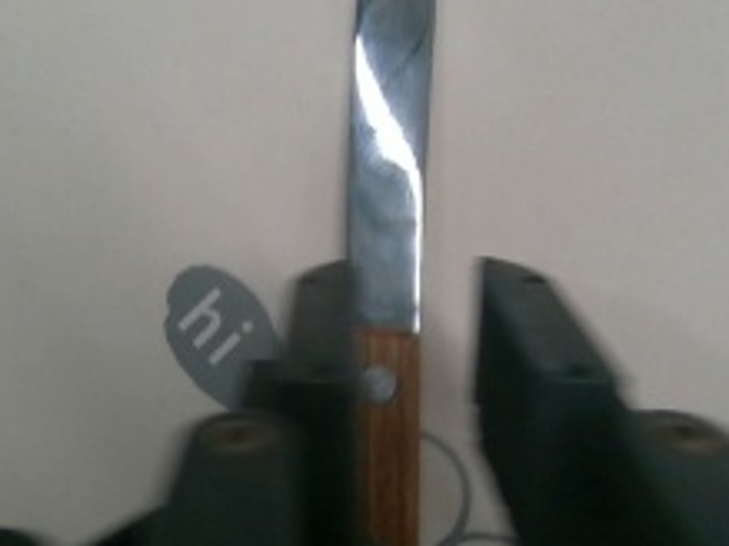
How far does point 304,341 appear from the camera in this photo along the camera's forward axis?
3.20 inches

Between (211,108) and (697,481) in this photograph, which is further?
(211,108)

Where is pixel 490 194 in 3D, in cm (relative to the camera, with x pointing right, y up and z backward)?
(2.4, 1.5, -13.6)

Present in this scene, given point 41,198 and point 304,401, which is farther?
point 41,198

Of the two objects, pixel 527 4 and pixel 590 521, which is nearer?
pixel 590 521

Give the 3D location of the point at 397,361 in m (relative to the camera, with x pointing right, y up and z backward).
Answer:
(0.005, -0.014, -0.112)

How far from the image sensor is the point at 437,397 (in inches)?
4.52

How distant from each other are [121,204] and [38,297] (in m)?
0.02

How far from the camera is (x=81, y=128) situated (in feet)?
0.48

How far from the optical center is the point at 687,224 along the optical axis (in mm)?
133

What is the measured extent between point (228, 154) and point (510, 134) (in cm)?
5.5

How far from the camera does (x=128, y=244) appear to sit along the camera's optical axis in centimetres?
13.9

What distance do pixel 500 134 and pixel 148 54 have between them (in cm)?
7.3

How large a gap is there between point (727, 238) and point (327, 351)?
88 millimetres

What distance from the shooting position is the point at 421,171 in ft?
0.45

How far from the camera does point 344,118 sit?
0.14 m

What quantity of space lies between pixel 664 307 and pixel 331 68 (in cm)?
7.7

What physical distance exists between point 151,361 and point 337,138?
55 millimetres

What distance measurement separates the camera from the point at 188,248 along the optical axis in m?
0.14

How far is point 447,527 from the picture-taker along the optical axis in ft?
0.38

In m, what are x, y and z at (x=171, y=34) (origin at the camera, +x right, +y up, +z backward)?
(-0.040, 0.049, -0.148)
